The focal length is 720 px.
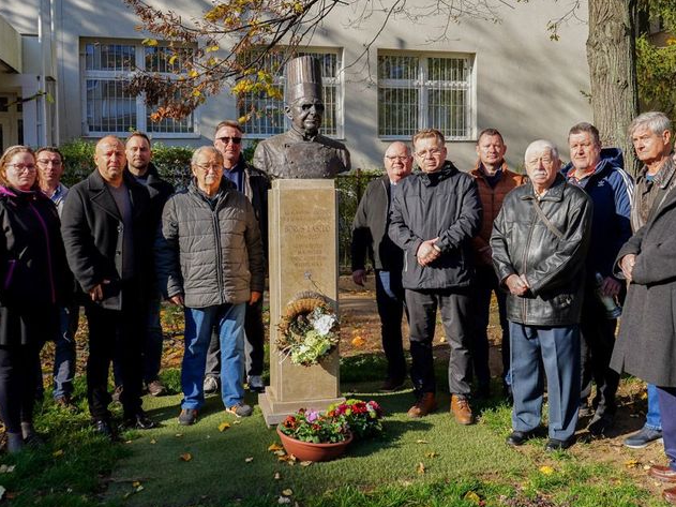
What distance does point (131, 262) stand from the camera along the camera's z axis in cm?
507

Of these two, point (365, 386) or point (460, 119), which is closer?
point (365, 386)

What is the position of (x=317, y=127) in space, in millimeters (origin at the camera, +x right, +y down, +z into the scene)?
(-150, -939, 5319)

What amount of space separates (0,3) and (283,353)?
39.1ft

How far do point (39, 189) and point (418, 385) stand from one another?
306 centimetres

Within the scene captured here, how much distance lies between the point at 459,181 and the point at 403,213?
48 centimetres

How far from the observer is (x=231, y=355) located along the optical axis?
538 centimetres

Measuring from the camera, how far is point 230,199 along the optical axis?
17.2 ft

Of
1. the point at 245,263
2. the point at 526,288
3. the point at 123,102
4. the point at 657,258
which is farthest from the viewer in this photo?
the point at 123,102

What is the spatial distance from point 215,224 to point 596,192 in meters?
2.68

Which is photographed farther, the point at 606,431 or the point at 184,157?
the point at 184,157

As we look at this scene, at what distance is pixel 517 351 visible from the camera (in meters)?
4.73

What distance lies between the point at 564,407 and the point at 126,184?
341cm

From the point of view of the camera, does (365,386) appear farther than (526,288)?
Yes

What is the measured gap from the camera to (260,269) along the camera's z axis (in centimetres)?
550

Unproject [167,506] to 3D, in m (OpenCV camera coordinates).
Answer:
(-0.94, 1.40, 4.00)

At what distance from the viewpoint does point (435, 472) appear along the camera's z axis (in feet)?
14.4

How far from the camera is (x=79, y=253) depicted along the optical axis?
4.86 meters

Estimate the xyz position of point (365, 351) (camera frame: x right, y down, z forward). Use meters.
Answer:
(0.30, 1.04, 7.62)

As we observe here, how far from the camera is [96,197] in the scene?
500 cm

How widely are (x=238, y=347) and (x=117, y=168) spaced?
1557 mm

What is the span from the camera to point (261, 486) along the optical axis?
13.8 feet

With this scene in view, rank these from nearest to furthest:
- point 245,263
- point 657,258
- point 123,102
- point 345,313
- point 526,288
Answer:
point 657,258
point 526,288
point 245,263
point 345,313
point 123,102
